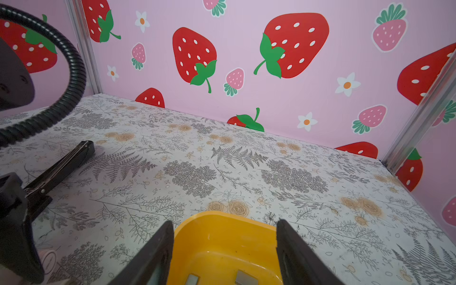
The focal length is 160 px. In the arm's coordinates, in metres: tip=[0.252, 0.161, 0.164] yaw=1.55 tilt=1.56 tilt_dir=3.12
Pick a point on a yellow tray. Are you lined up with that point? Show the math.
Yellow tray: pixel (222, 237)
Going straight down, the gripper lands: below the image
Gap right in the image ≈ 0.011 m
Gap up in the image ≈ 0.071 m
Image right, in the arm's axes = (cos(yaw), sin(yaw)) = (cos(1.55), sin(1.55)) = (0.021, 1.000)
Image up, in the arm's axes = (-sin(yaw), cos(yaw)) = (-1.000, 0.021)
Move = gap right × image right + gap up × image up = 0.011 × (0.021, 1.000) + 0.071 × (-1.000, 0.021) = (-0.071, 0.012) m
Target = tip + move = (0.252, 0.161) + (-0.071, 0.012) = (0.181, 0.173) m
Distance to move = √((-0.071)² + 0.012²) = 0.072 m
Lined up (within 0.02 m)? 0.072 ≥ 0.02, so no
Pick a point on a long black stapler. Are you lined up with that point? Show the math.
Long black stapler: pixel (62, 165)
Going straight down, the gripper lands: below the image
Gap right in the image ≈ -0.294 m
Gap up in the image ≈ 0.189 m
Image right, in the arm's axes = (cos(yaw), sin(yaw)) = (cos(1.55), sin(1.55)) = (0.021, 1.000)
Image up, in the arm's axes = (-sin(yaw), cos(yaw)) = (-1.000, 0.021)
Move = gap right × image right + gap up × image up = -0.294 × (0.021, 1.000) + 0.189 × (-1.000, 0.021) = (-0.195, -0.290) m
Target = tip + move = (0.252, 0.161) + (-0.195, -0.290) = (0.057, -0.129) m
Distance to move = √((-0.195)² + (-0.290)²) = 0.349 m
Lined up (within 0.02 m)? 0.349 ≥ 0.02, so no
